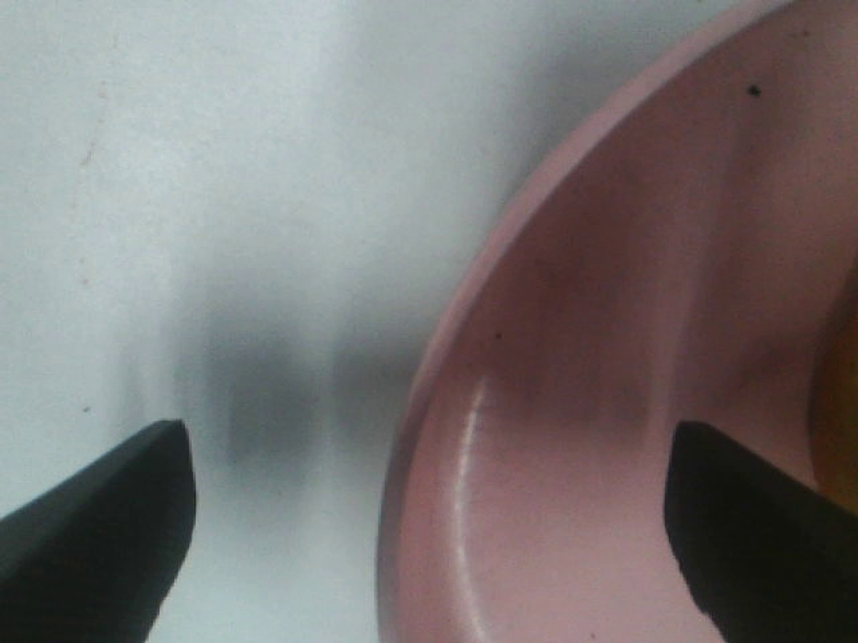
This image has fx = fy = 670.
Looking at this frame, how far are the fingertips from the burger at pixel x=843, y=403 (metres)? 0.077 metres
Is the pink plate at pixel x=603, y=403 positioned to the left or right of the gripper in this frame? right
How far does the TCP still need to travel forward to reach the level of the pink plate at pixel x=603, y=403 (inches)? 0.6 inches
